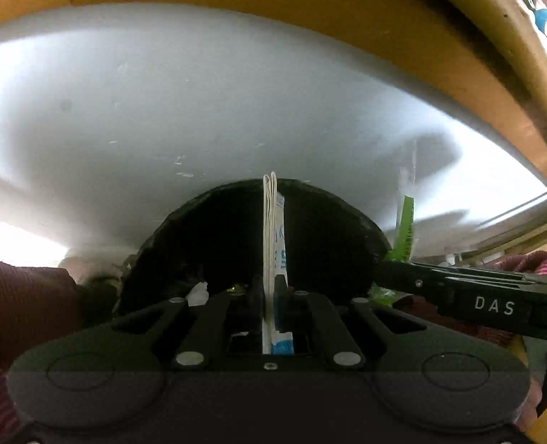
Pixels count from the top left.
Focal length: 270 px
Of pixel (389, 351) and the white tabletop at (164, 115), the one farther from the camera is the white tabletop at (164, 115).
As the crow flies, the white tabletop at (164, 115) to pixel (316, 99) is 94 millimeters.
The distance between the lens and pixel (365, 10) is 71 millimeters.
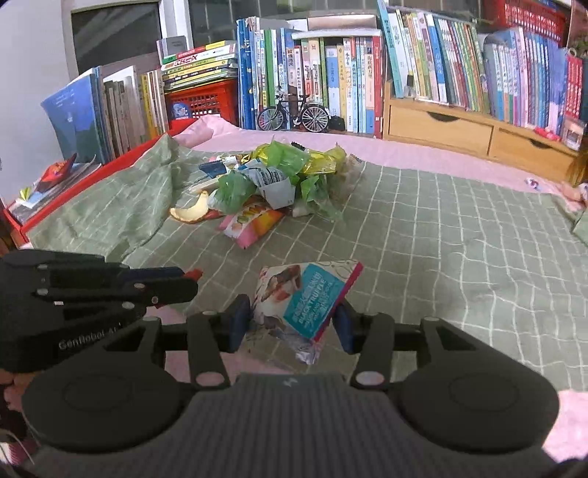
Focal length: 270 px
Of pixel (95, 121) and the red crate at (206, 99), the one farther from the camera is the red crate at (206, 99).
As the crow flies, pixel (95, 121) to the red crate at (206, 99) is 298 millimeters.
The distance between the lens and pixel (246, 132) is 644 millimeters.
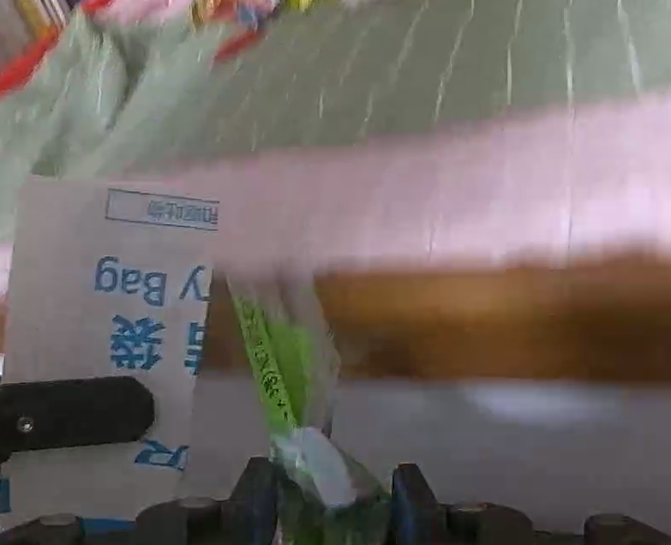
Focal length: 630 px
Of the paper bag at (102, 325) and the crumpled green plastic wrapper at (308, 453), the one farther from the camera is the paper bag.
As the crow flies, pixel (493, 521) to the crumpled green plastic wrapper at (308, 453) is 53 millimeters.
The distance between the lens and pixel (73, 441) is 165 millimeters.
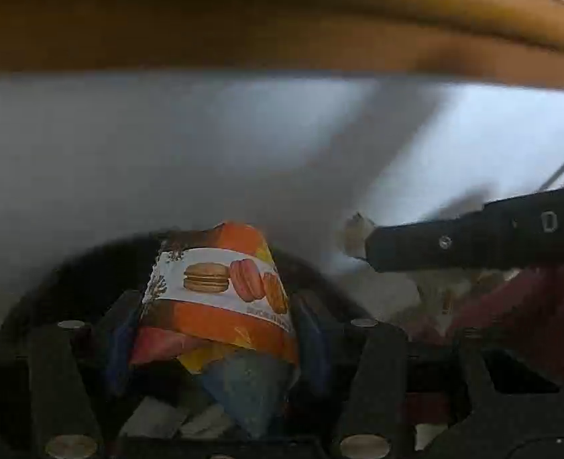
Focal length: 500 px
Of the orange wrapper at (217, 293) and pixel (328, 260), the one farther from the camera is pixel (328, 260).
As the crow flies, the orange wrapper at (217, 293) to pixel (54, 384) is 56 millimeters.
The distance between the lens and pixel (54, 384) is 73 millimeters.
